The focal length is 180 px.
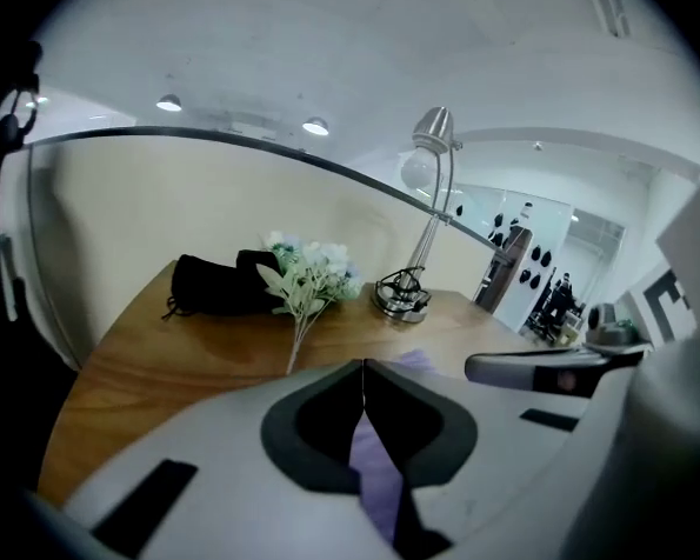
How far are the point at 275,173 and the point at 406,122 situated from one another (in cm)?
302.3

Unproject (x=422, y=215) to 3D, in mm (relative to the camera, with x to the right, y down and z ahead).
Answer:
(217, -192, 486)

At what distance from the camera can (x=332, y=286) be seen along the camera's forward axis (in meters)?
0.317

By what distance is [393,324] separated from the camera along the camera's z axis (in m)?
0.356

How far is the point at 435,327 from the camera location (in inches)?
15.37

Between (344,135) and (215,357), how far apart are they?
4.641 metres

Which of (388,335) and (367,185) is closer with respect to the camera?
(388,335)

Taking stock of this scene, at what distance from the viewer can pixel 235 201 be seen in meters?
0.306

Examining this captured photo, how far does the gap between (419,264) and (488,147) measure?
4107 mm

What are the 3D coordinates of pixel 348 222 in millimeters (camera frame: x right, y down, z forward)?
(-3, -138, 416)

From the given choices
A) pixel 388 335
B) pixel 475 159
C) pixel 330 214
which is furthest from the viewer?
pixel 475 159

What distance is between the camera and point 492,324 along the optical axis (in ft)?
1.648

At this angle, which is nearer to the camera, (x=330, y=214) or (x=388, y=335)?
(x=388, y=335)

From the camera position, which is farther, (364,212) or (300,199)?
(364,212)

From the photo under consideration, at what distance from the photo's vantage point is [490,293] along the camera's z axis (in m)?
1.119

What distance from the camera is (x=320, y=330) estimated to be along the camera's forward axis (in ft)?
0.921

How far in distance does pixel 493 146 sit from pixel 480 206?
1255mm

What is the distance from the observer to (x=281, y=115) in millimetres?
3054

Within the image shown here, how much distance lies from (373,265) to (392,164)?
11.094 feet

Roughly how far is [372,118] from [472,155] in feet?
7.434

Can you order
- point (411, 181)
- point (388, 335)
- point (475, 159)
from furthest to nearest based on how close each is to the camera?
point (475, 159) → point (388, 335) → point (411, 181)

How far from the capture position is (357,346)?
10.63 inches

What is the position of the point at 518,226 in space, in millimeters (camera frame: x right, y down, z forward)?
(1297, -409, 1009)
